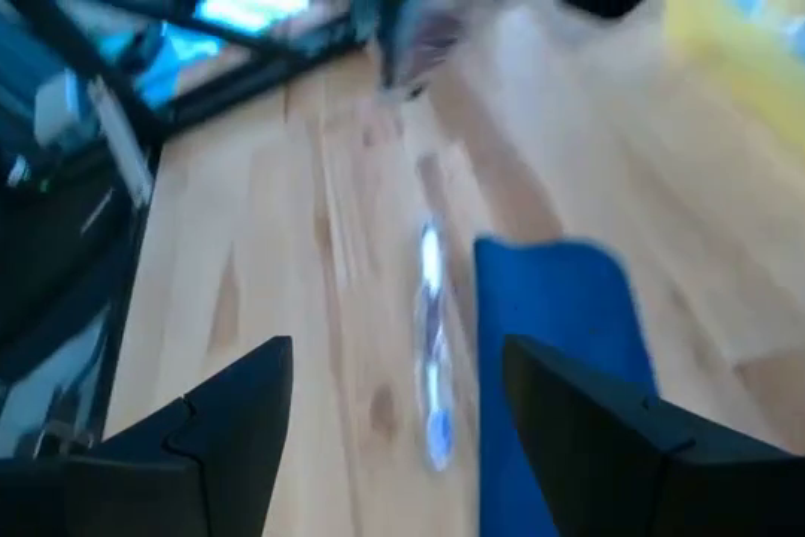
Which direction, left or right, in the image should the wrapped toothbrush near (433, 351) be carried to place it onto the pouch near (558, 302)?
=> right
From the camera's view, which way should the pouch near (558, 302) not be slid if it is meant to get closer to the wrapped toothbrush near (433, 351) sideways: right or left?
=> right
